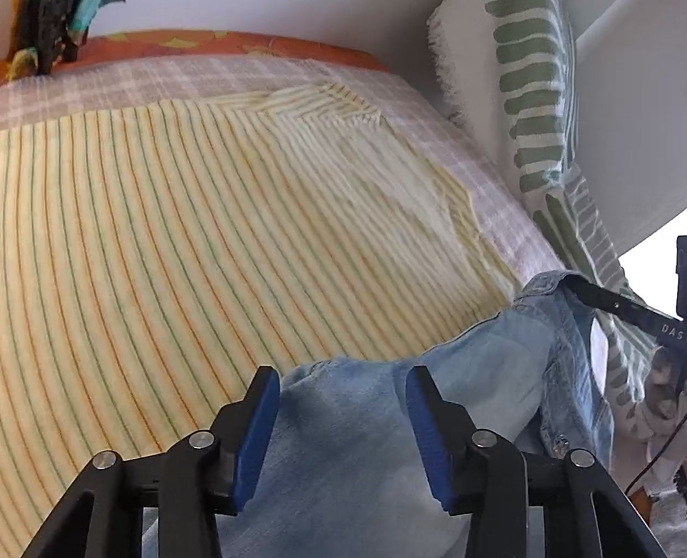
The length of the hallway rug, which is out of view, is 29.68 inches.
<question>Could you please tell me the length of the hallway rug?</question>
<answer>The hallway rug is 29.68 inches long.</answer>
<question>what is distance between the surface at (524, 373) and the surface at (567, 375)
Roughly is fine.</question>
<answer>59 mm</answer>
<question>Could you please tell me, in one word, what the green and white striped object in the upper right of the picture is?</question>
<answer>Pillow</answer>
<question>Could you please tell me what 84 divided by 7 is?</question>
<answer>84 divided by 7 is 12.</answer>
<question>Let me know the depth of the surface at (401, 105). Roughly is fine.</question>
<answer>431 mm</answer>
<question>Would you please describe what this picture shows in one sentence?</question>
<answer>A gripper with blue-padded fingers is positioned over blue denim fabric on a bed with a yellow striped cloth, while another robot arm holds part of the denim on the right.</answer>
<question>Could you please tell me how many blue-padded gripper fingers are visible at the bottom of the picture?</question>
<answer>There are two blue-padded gripper fingers at the bottom of the picture.</answer>
